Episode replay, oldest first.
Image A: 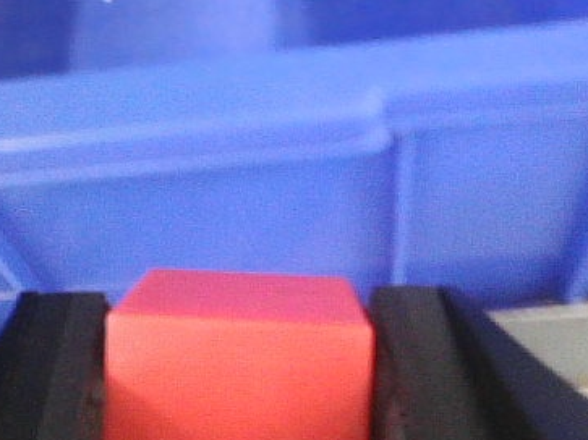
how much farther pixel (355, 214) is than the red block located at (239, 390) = 16.9cm
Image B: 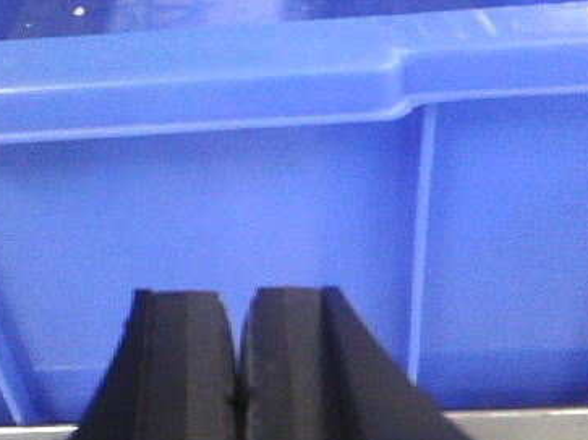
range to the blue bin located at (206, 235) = 23.1cm
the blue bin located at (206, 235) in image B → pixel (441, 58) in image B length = 8.7cm
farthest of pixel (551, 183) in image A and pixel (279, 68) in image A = pixel (551, 183) in image A
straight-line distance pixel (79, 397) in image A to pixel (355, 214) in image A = 18.6cm
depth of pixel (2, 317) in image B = 25.4cm
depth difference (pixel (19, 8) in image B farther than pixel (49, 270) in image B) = 29.9cm
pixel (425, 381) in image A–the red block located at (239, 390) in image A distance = 2.1cm
